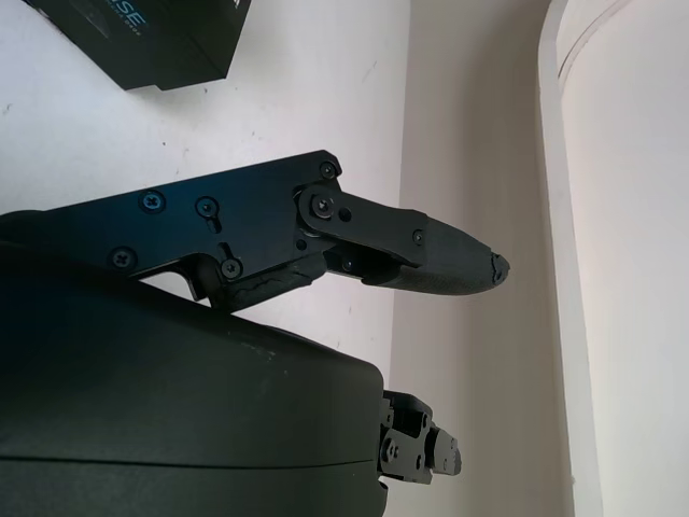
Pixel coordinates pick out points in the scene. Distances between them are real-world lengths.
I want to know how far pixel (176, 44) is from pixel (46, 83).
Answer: Approximately 2.2 inches
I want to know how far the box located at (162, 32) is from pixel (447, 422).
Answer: Approximately 24.4 inches
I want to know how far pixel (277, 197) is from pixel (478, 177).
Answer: Approximately 29.1 inches
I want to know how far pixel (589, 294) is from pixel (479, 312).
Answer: Approximately 6.8 inches
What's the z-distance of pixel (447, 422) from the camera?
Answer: Approximately 25.1 inches
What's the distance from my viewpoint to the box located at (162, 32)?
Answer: Approximately 6.6 inches
